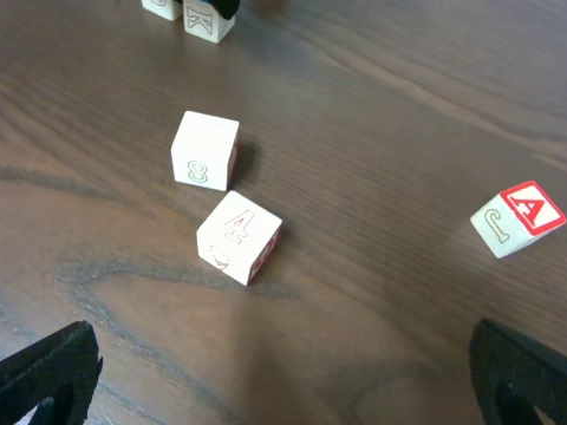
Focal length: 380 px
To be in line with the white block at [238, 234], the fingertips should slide 1.8 centimetres to the left.
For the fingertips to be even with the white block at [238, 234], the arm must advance 8.3 centimetres.
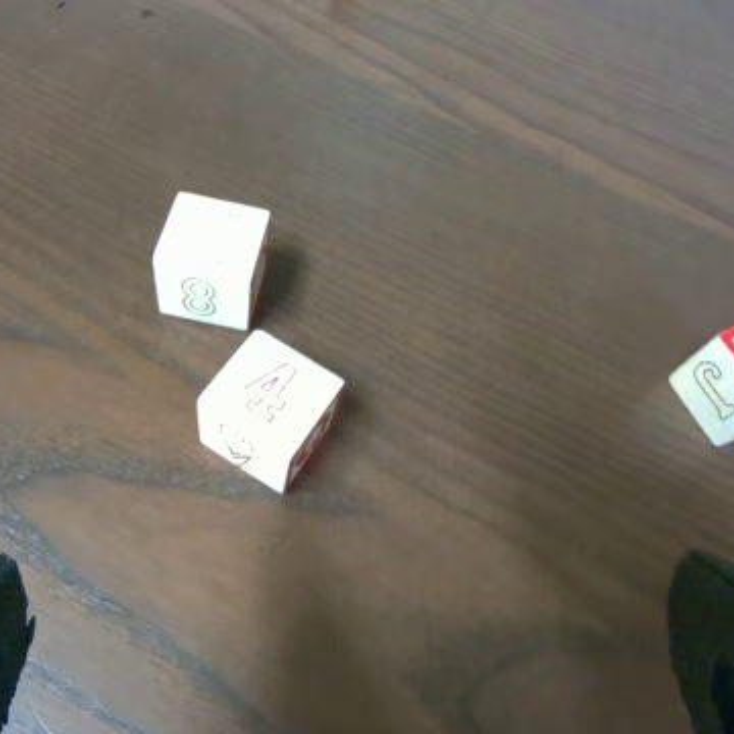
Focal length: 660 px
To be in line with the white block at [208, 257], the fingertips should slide 3.9 centimetres to the left.
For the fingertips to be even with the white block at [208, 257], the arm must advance 11.9 centimetres.
